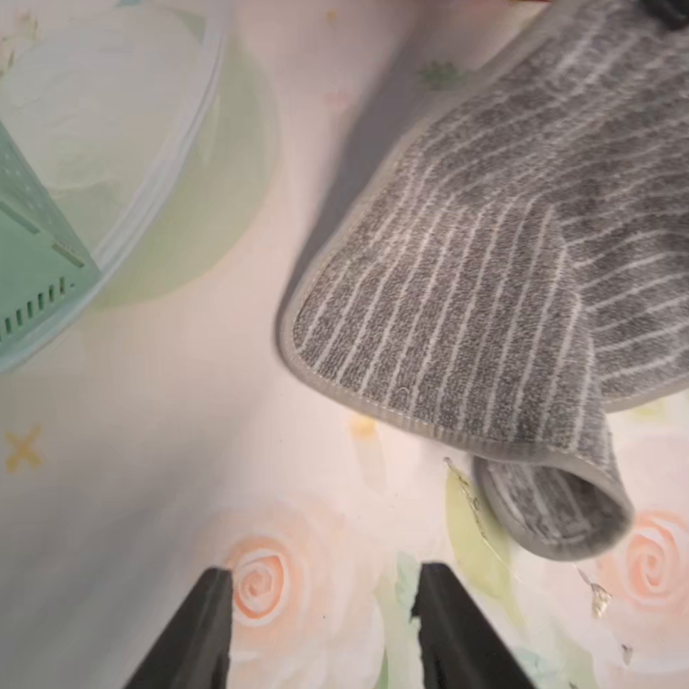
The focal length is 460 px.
Query: Is the yellow cross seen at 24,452 located left or right of the gripper in the camera view?
Result: Left.
Query: Which horizontal direction does the yellow cross take toward the grey cloth seen at 545,277 in this image, right or left?
Result: Right.
Query: On screen, relative to the grey cloth seen at 545,277, is the yellow cross up or down?
Result: Down.
